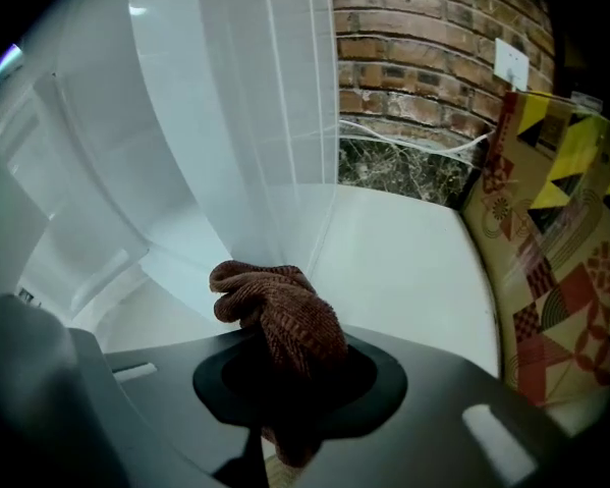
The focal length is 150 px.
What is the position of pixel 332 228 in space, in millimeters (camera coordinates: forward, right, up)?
(278, 50, 28)

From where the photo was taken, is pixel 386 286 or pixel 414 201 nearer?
pixel 386 286

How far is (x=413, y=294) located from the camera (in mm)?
184

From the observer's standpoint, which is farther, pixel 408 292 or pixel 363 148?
pixel 363 148

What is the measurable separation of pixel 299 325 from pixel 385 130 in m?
0.395

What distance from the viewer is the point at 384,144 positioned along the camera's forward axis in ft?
0.915

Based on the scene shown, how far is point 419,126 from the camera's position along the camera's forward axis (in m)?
0.234

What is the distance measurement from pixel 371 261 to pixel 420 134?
0.300 metres

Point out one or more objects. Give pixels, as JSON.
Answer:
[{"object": "brick wall", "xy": [422, 51]}]

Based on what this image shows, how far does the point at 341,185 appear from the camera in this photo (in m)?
0.378

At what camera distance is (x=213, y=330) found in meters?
0.156

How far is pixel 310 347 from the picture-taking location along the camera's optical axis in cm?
6.5

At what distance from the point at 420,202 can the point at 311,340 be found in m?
0.401

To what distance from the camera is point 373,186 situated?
35.4cm

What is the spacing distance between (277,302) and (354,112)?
1.276ft

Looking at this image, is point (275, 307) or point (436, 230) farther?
point (436, 230)

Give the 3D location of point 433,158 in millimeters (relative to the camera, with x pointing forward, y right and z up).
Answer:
(249, 277, 185)

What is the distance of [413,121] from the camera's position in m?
0.231
